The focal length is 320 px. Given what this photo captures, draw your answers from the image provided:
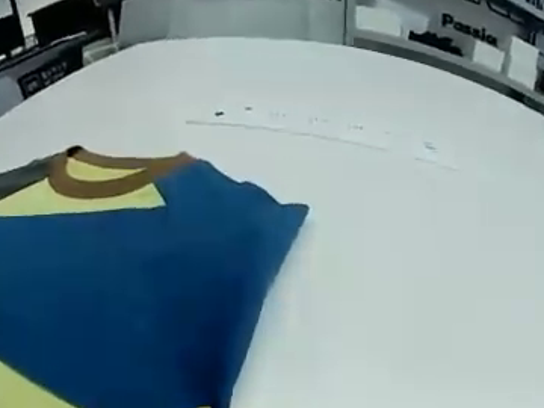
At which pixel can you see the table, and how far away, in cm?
[469, 296], 16.3 cm

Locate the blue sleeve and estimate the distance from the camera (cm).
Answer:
[106, 296], 14.3 cm

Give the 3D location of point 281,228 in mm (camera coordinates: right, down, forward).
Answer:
(6, 14, 186)

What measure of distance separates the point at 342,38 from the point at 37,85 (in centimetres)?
210.0

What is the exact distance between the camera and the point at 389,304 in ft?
0.515

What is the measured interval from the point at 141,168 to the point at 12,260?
0.405ft

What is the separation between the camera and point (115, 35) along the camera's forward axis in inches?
75.68

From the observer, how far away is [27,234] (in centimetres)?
17.8

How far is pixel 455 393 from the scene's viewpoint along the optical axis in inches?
4.60

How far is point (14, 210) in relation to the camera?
20.3 cm

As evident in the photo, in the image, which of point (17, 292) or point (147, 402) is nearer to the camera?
point (147, 402)

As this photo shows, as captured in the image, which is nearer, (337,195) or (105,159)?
(337,195)

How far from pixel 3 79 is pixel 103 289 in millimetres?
2068

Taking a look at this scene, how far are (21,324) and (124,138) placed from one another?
220 millimetres

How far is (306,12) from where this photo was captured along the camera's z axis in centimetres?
84.1

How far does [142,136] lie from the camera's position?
300 millimetres

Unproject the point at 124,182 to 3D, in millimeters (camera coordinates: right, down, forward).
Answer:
(-111, -20, 227)

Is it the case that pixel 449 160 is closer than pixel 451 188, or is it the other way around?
pixel 451 188

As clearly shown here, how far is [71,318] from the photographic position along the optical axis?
13.1 cm
